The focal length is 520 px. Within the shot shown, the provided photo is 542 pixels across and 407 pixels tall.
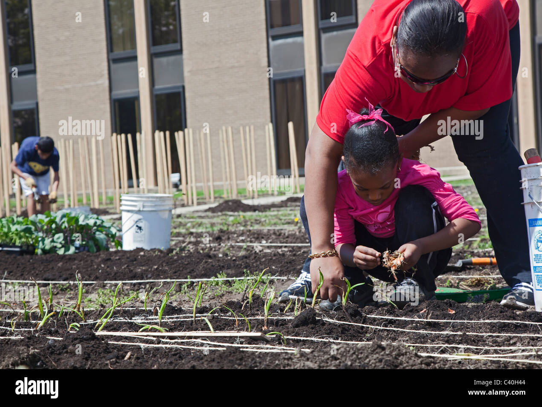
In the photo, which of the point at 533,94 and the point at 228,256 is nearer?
the point at 228,256

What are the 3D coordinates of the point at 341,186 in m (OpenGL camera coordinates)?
(0.33, 0.08, -2.42)

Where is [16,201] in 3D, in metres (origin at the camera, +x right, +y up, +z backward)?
(-4.88, 0.04, -10.01)

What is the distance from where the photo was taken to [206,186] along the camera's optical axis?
33.9 ft

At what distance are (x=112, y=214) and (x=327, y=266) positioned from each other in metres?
7.59

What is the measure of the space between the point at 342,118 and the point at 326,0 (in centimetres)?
1184

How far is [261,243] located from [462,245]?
5.80 ft

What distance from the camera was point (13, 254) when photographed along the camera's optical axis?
178 inches

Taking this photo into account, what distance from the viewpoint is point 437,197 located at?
237cm

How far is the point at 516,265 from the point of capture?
2.50 meters

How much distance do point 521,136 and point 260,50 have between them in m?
6.57

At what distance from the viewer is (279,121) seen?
13.4 metres

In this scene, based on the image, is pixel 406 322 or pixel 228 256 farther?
pixel 228 256

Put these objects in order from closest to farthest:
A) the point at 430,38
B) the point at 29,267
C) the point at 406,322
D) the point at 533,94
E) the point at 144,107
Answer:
the point at 430,38, the point at 406,322, the point at 29,267, the point at 533,94, the point at 144,107

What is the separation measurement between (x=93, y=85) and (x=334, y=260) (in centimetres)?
1415

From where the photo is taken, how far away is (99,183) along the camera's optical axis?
15.1 meters

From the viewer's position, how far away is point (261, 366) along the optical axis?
1609 mm

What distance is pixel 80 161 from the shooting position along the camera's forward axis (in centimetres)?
961

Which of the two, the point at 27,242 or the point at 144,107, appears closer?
the point at 27,242

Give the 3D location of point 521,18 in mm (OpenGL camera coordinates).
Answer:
(5548, 4095, -11562)

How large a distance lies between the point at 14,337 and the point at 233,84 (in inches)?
471

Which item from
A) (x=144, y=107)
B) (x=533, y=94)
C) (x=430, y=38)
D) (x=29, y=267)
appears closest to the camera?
(x=430, y=38)

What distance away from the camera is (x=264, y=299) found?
2.66 meters
